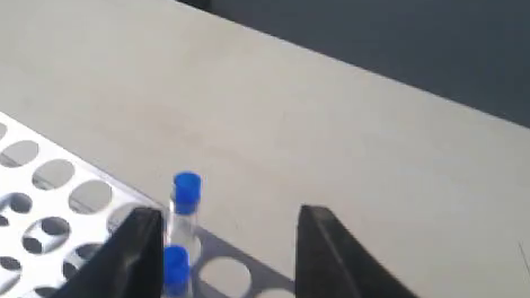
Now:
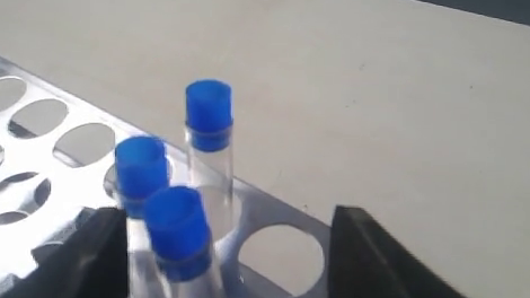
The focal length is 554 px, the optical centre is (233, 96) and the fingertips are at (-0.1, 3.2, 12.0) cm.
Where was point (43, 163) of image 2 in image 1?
[62, 210]
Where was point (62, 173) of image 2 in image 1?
[78, 218]
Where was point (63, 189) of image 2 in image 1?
[80, 229]
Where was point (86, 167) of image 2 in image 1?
[95, 214]
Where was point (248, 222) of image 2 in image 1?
[204, 253]
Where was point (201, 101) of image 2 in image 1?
[182, 186]
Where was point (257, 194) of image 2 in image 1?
[209, 236]
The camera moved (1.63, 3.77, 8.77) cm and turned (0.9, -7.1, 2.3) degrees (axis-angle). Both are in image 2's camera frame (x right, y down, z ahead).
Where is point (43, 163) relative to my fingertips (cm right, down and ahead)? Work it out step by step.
In image 1: (62, 210)
Lens distortion: small
Without the rotation = (62, 210) rotated by (-0.9, 7.1, -2.3) degrees = (139, 221)
Shift in x = 139 - 43 = 96 px
Pixels from centre = 139 - 233 = -94 px
Depth = (focal length * move right - pixels from centre * move ahead) / shift = (554 * 1.63 - (-94) * 8.77) / 96 = (903.02 - (-824.38)) / 96 = 1727.4 / 96 = 18.0 cm
Right of the camera = (x - centre x) * depth / focal length = (43 - 233) * 18.0 / 554 = -6.2 cm
Down from the camera = (y - centre y) * depth / focal length = (163 - 96) * 18.0 / 554 = 2.2 cm
Offset = (right, down, depth) - fingertips = (-6.2, 2.2, 18.0) - (-0.1, 3.2, 12.0) = (-6.1, -1.0, 6.0) cm
Between the fingers? no
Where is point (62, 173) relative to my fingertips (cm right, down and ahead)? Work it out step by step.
In image 1: (78, 218)
Lens distortion: small
Without the rotation = (78, 218) rotated by (-0.9, 7.1, -2.3) degrees = (154, 229)
Shift in x = 154 - 62 = 92 px
Pixels from centre = 154 - 233 = -79 px
Depth = (focal length * move right - pixels from centre * move ahead) / shift = (554 * 1.63 - (-79) * 8.77) / 92 = (903.02 - (-692.83)) / 92 = 1595.85 / 92 = 17.3 cm
Right of the camera = (x - centre x) * depth / focal length = (62 - 233) * 17.3 / 554 = -5.3 cm
Down from the camera = (y - centre y) * depth / focal length = (173 - 96) * 17.3 / 554 = 2.4 cm
Offset = (right, down, depth) - fingertips = (-5.3, 2.4, 17.3) - (-0.1, 3.2, 12.0) = (-5.2, -0.8, 5.3) cm
Between the fingers? no
